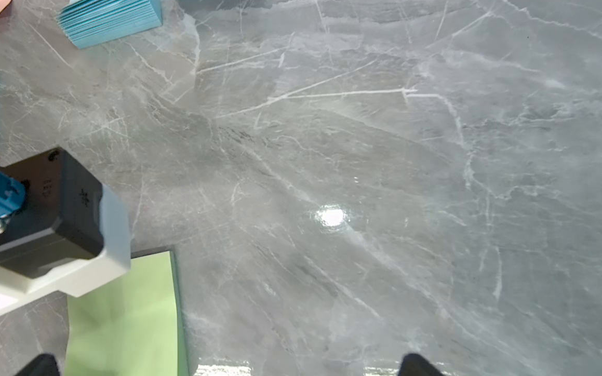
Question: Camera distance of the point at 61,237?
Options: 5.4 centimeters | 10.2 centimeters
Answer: 10.2 centimeters

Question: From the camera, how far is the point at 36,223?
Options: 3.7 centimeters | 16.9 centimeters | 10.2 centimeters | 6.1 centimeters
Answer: 10.2 centimeters

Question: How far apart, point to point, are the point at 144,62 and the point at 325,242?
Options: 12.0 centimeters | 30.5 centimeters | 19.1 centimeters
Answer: 19.1 centimeters

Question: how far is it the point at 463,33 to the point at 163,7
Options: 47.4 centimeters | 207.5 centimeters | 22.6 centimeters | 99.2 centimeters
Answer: 22.6 centimeters

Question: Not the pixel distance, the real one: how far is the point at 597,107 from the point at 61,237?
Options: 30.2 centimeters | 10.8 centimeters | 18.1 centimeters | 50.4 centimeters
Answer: 30.2 centimeters

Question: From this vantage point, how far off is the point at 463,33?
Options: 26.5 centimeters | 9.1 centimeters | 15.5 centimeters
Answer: 26.5 centimeters

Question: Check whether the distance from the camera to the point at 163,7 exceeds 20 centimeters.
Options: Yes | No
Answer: Yes

